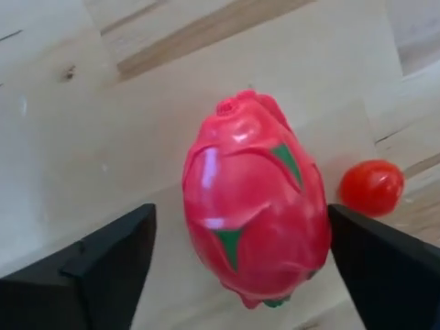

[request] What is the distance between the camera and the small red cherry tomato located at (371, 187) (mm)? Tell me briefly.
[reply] Approximately 116 mm.
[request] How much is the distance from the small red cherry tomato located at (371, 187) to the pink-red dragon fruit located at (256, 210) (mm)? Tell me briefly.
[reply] Close to 61 mm.
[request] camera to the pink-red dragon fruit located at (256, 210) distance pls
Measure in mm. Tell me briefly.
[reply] 81 mm or so.
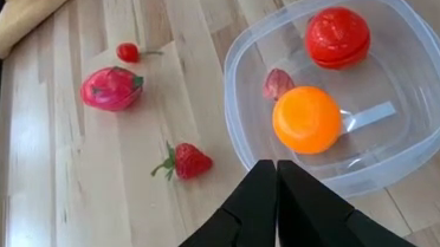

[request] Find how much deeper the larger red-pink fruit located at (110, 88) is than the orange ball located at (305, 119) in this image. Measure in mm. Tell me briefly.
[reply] About 120 mm further away.
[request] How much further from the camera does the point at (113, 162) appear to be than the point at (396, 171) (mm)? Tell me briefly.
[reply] Looks like 127 mm.
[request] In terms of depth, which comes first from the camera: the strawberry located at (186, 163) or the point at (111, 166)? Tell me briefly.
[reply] Looks like the strawberry located at (186, 163).
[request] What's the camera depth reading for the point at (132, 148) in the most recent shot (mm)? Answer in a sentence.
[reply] The camera is 403 mm from the point at (132, 148) in the most recent shot.
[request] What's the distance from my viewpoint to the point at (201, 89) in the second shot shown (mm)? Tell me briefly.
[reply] 395 mm from the camera.
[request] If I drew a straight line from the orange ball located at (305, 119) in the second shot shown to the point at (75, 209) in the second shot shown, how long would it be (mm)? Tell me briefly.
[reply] Approximately 259 mm.
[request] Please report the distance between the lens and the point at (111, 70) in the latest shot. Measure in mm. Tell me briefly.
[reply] About 412 mm.
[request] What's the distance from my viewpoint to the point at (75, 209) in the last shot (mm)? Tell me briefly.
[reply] 402 mm, roughly.
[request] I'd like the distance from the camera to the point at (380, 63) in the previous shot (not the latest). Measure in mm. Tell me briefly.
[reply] Around 128 mm.
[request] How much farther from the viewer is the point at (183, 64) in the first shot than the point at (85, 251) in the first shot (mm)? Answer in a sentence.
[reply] That's about 45 mm.
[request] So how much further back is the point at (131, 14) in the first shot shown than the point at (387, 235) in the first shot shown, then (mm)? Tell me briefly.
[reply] Approximately 28 mm.
